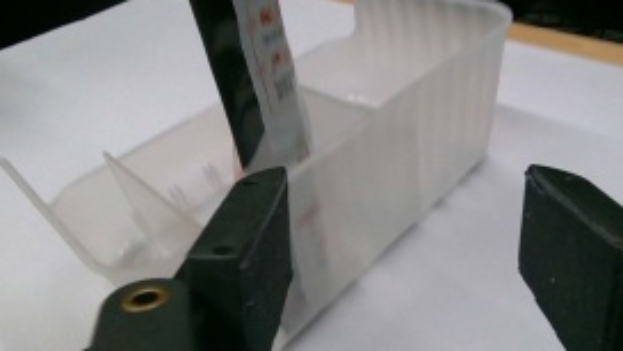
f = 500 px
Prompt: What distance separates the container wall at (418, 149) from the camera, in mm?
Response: 238 millimeters, roughly.

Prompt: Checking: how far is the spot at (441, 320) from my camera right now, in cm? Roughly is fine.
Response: Estimated at 23 centimeters.

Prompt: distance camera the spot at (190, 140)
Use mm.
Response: 306 millimeters, roughly.

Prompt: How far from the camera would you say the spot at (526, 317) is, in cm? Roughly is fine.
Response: 22 centimeters from the camera.

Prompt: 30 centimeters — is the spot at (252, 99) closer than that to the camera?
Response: Yes

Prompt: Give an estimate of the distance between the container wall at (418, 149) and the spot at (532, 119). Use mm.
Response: Somewhere around 141 millimeters.

